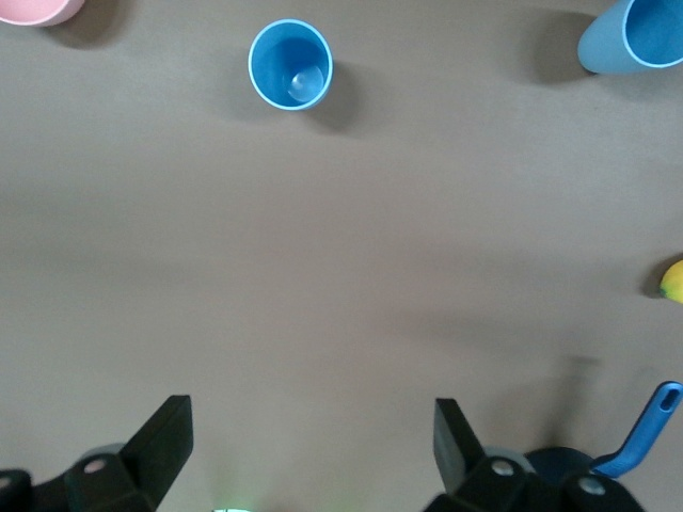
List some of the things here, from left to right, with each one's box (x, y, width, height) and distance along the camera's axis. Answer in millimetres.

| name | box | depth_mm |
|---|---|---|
| blue cup | [249, 19, 84, 92] | 468 |
| blue cup | [577, 0, 106, 74] | 453 |

